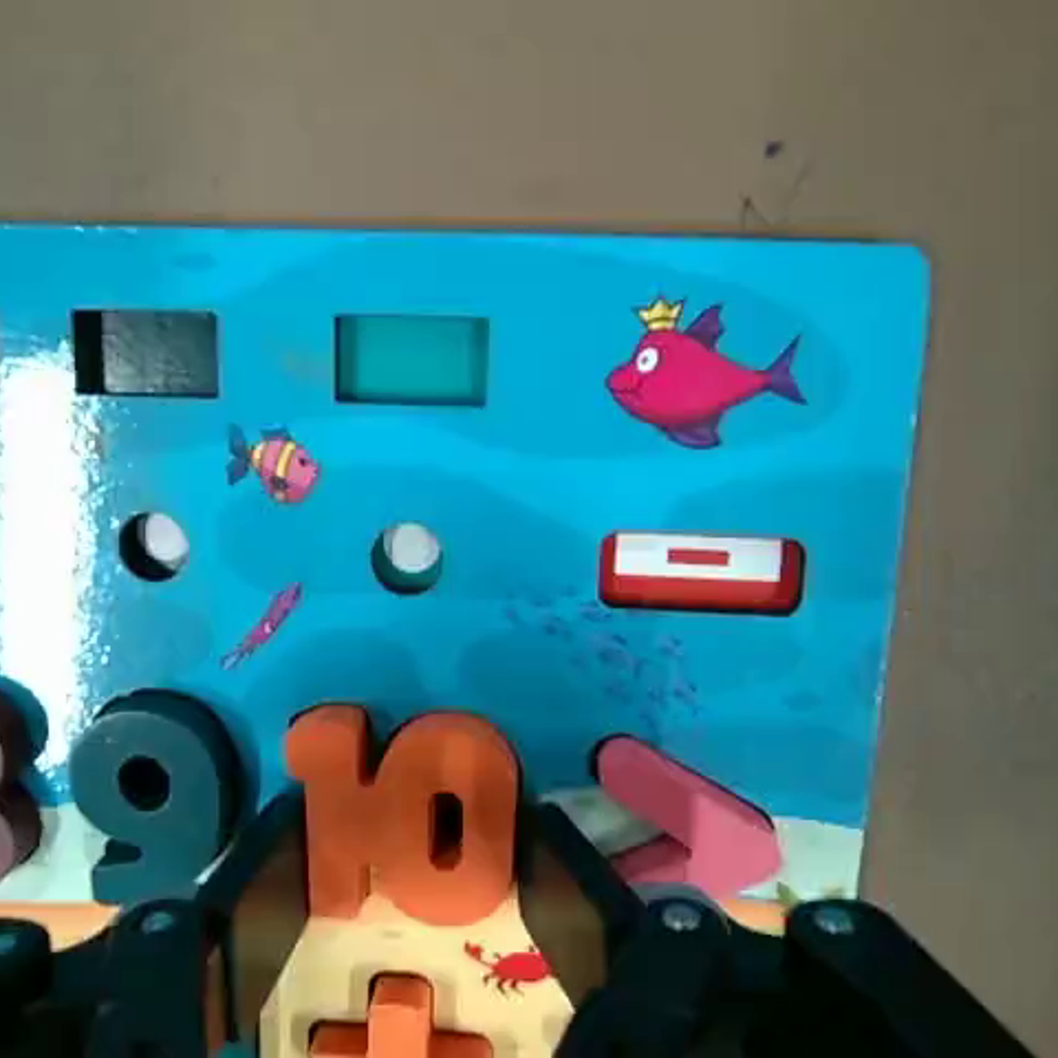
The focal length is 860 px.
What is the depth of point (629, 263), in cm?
13.4
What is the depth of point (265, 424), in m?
0.143
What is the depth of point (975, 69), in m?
0.129
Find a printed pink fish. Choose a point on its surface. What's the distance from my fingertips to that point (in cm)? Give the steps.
Where the fingertips would meet: pixel (427, 832), depth ≈ 15.6 cm
Printed pink fish: pixel (283, 463), depth ≈ 14.3 cm
Ahead = object depth - fingertip depth = 14.3 - 15.6 = -1.3 cm
Right of the fingertips ≈ -2.4 cm
Down from the fingertips ≈ -6.6 cm
Total distance = √(ahead² + right² + down²) = √((-1.3)² + (-2.4)² + (-6.6)²) = 7.1 cm
